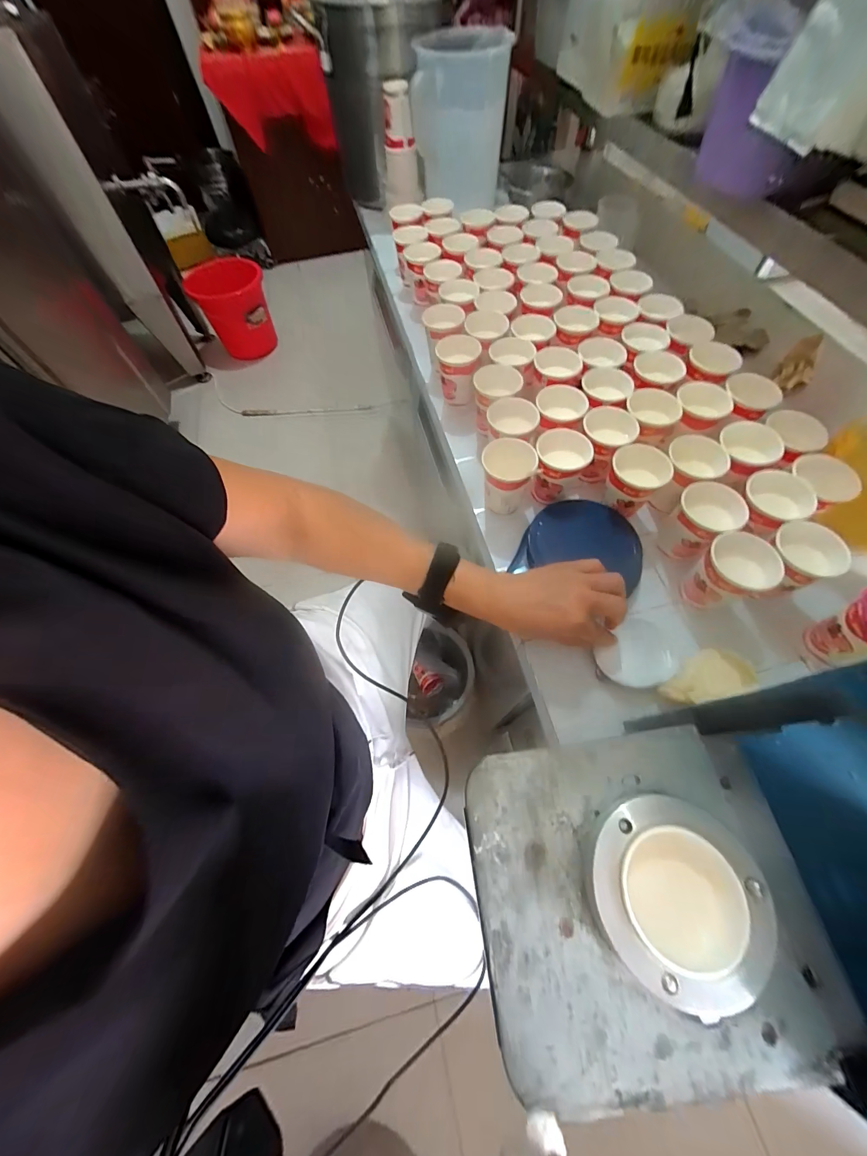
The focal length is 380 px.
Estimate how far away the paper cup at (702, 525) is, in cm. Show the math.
Endpoints: (658, 546), (742, 496)
Physical size ≈ 11.6 cm
Size in the image = √((742 - 658)² + (546 - 496)²) = 98 px
Depth = focal length × physical size / size in the image = 380 × 11.6 / 98 = 45.0 cm
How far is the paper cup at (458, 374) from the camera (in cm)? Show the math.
Endpoints: (458, 334), (458, 406)
Physical size ≈ 11.5 cm
Size in the image = 406 - 334 = 72 px
Depth = focal length × physical size / size in the image = 380 × 11.5 / 72 = 60.7 cm
